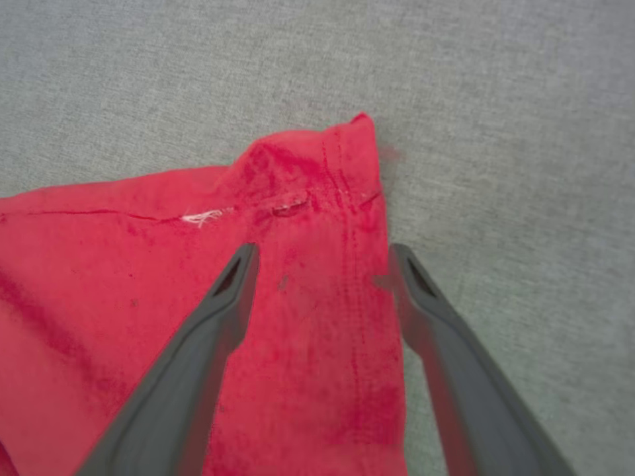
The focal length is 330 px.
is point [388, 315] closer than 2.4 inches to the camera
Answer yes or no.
No

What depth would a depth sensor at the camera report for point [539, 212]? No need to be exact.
About 5 inches

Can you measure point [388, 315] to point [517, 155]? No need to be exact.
About 3 inches

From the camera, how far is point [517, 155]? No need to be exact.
About 5 inches

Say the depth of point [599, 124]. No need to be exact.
About 4 inches

